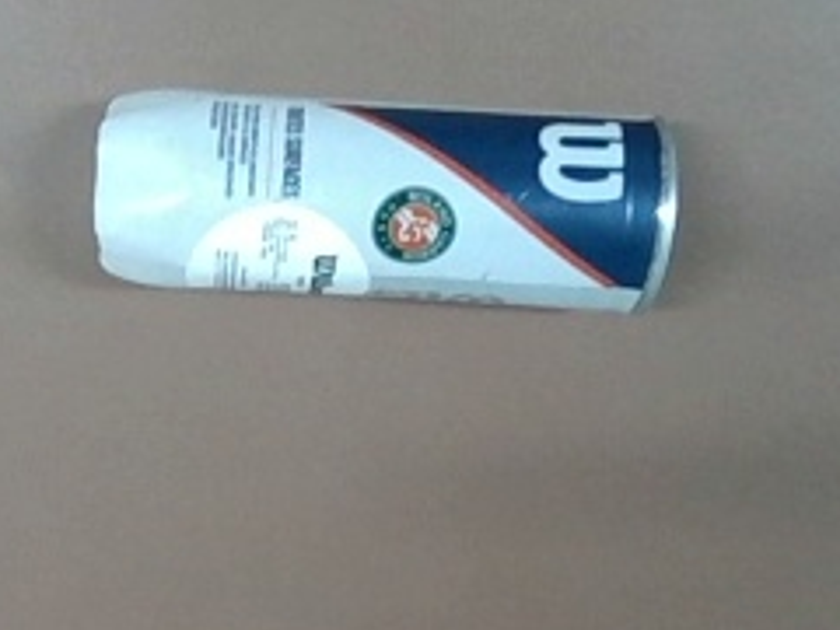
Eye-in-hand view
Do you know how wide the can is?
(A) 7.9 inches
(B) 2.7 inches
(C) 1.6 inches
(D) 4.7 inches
B

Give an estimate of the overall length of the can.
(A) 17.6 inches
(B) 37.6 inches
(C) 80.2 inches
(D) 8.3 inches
D

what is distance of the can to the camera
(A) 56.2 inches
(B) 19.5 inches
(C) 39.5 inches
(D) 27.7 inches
B

